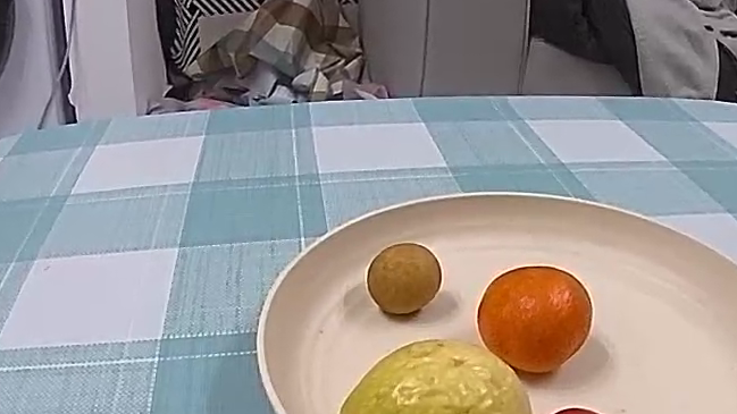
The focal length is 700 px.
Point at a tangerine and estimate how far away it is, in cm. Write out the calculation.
Location: (535, 318)
Endpoints: (496, 277), (574, 355)
Apparent size = sqrt((574 - 496)^2 + (355 - 277)^2) = 110 px
Actual size ≈ 3.8 cm
Distance = focal length * actual size / apparent size = 700 * 3.8 / 110 = 24.2 cm
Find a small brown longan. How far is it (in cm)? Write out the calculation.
Location: (404, 278)
Endpoints: (375, 304), (431, 252)
Apparent size = sqrt((431 - 375)^2 + (304 - 252)^2) = 76 px
Actual size ≈ 2.9 cm
Distance = focal length * actual size / apparent size = 700 * 2.9 / 76 = 26.7 cm
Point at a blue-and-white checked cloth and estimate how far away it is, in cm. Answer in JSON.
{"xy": [75, 301], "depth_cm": 27.7}
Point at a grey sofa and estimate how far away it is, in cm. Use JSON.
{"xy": [449, 10], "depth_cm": 105.6}
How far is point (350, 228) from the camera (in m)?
0.287
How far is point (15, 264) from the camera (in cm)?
29.8
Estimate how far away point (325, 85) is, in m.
1.476
